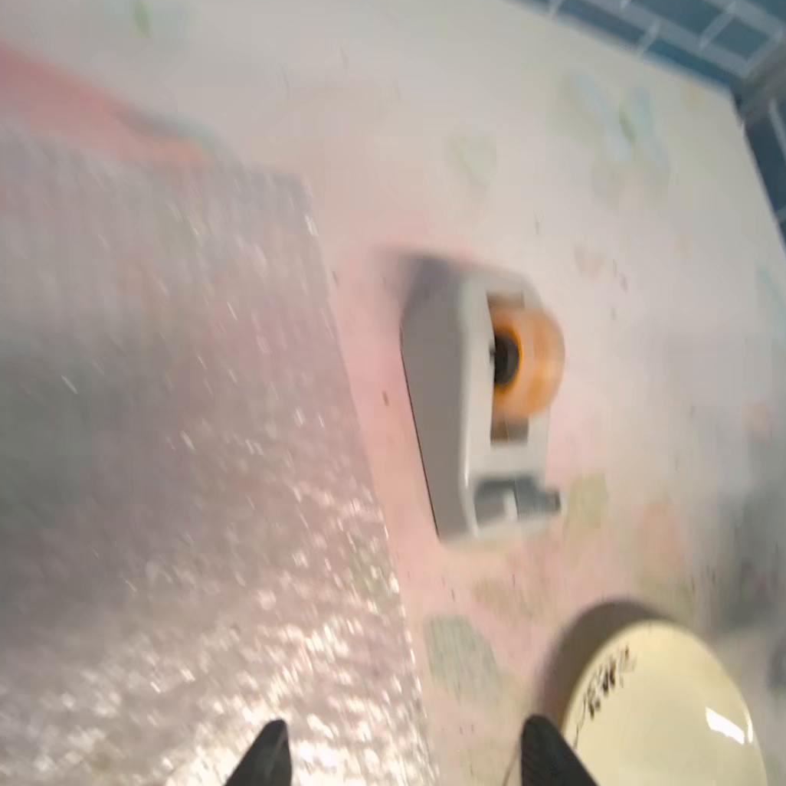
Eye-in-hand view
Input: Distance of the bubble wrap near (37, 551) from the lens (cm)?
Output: about 17.0cm
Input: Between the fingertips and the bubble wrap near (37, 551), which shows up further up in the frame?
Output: the bubble wrap near (37, 551)
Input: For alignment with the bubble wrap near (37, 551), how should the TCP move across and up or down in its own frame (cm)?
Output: 12.5cm left, then 2.6cm down
